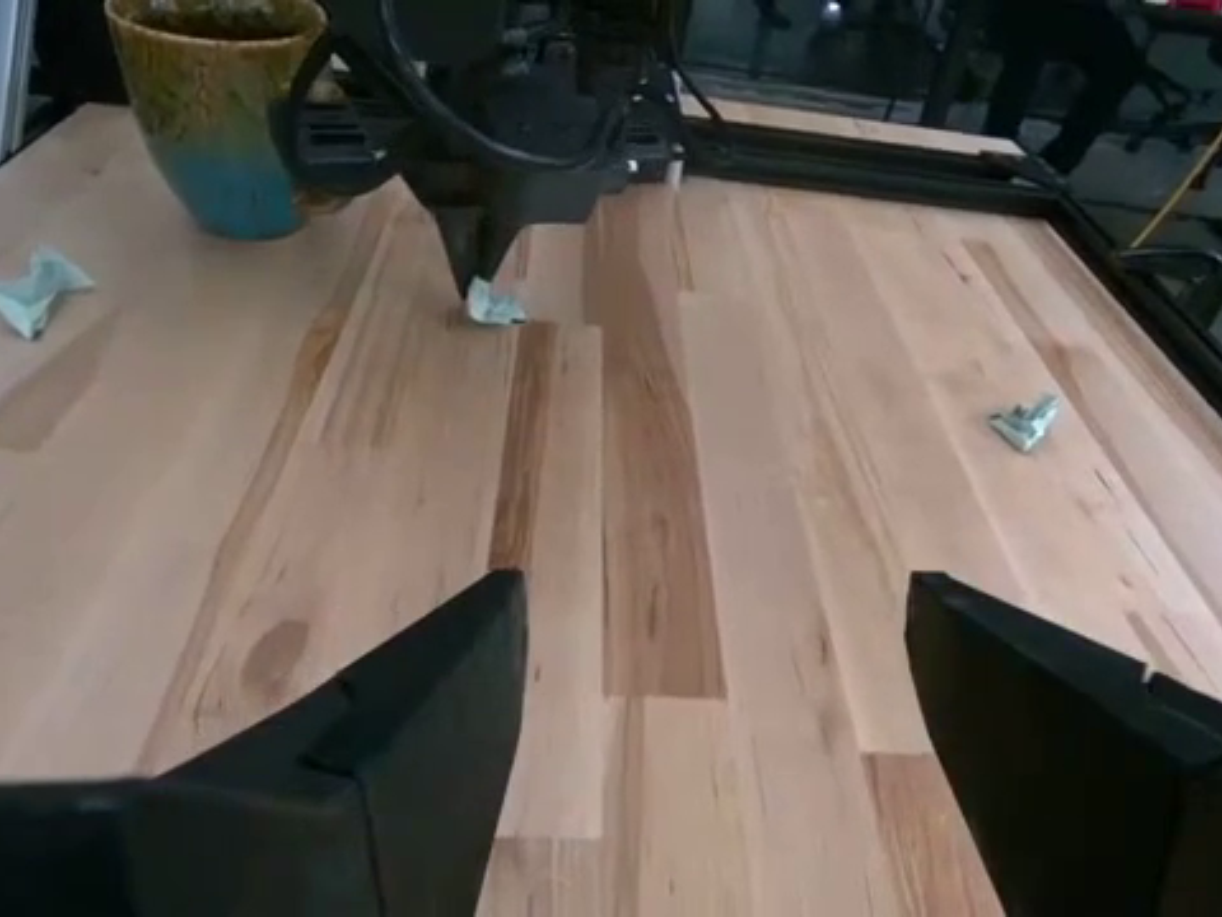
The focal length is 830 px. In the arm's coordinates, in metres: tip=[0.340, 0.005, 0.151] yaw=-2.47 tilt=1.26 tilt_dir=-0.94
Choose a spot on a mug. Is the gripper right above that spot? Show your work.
Mug: at (225, 103)
Going straight down, the gripper lands: below the picture
Offset right in the picture ≈ -0.211 m
Offset up in the picture ≈ 0.342 m
Picture right, in the arm's axes = (cos(yaw), sin(yaw)) = (cos(-2.47), sin(-2.47)) = (-0.783, -0.622)
Picture up, in the arm's axes = (-sin(yaw), cos(yaw)) = (0.622, -0.783)
Move = offset right * picture right + offset up * picture up = -0.211 * (-0.783, -0.622) + 0.342 * (0.622, -0.783) = (0.378, -0.137) m
Target = tip + move = (0.340, 0.005) + (0.378, -0.137) = (0.718, -0.132) m
Length of the move = sqrt(0.378^2 + (-0.137)^2) = 0.402 m
Lined up (within 0.02 m)? 0.402 >= 0.02, so no
